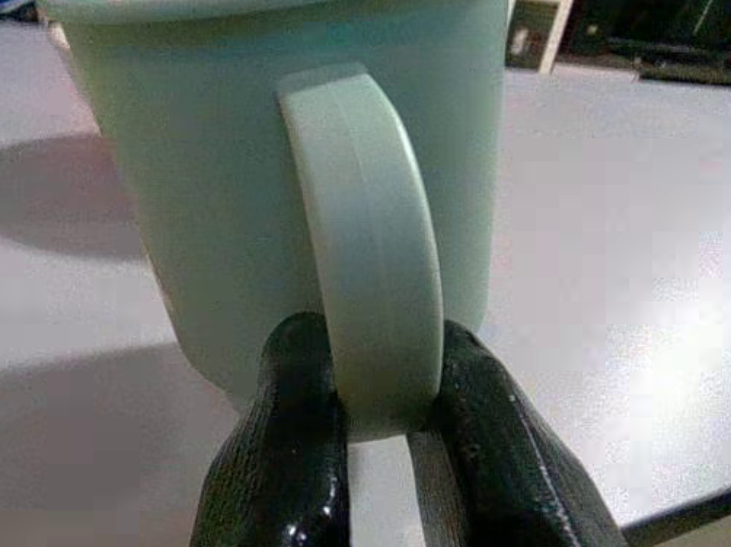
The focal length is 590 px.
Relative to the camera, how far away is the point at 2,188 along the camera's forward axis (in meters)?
0.242

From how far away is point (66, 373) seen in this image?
0.499 ft

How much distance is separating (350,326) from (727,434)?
0.154 m

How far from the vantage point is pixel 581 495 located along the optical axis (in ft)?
0.205

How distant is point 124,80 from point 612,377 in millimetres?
162

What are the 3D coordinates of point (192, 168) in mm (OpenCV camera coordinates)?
(-27, -17, 92)

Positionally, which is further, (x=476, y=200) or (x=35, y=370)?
(x=35, y=370)

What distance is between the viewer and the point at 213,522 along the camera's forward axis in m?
0.059

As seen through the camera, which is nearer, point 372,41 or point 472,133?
point 372,41

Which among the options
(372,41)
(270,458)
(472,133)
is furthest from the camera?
(472,133)

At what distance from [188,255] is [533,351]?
0.413 ft

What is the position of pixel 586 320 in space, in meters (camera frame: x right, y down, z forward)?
(0.077, 0.017, 0.211)

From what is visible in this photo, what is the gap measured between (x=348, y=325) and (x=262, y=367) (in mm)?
20

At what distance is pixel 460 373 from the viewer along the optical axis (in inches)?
2.88

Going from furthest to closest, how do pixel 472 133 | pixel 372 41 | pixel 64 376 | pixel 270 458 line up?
pixel 64 376, pixel 472 133, pixel 372 41, pixel 270 458

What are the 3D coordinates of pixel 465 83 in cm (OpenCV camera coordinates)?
(1.6, -3.1, 9.8)

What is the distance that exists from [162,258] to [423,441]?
6.4 centimetres

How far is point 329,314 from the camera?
0.067m

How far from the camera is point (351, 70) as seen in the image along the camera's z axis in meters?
0.080

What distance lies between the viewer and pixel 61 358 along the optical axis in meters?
0.156

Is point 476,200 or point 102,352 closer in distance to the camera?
point 476,200

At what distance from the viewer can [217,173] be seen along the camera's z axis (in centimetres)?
9.0
